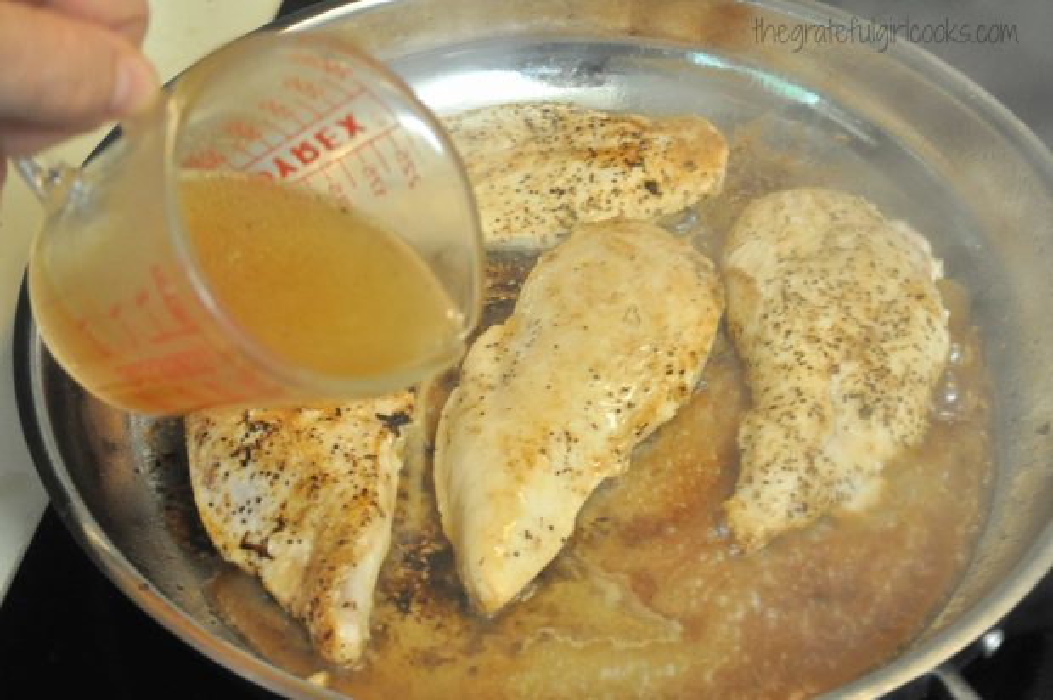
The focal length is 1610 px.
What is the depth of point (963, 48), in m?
0.85
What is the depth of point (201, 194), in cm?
49.3
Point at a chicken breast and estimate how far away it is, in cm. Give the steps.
Position in the image: (568, 395)
Endpoints: (459, 571), (670, 235)
Span in pixels = sqrt((670 - 459)^2 + (571 - 235)^2) = 397 px
Actual span ≈ 15.5 cm
Depth = focal length * actual span / span in pixels = 1610 * 15.5 / 397 = 62.9 cm
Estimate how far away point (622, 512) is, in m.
0.62
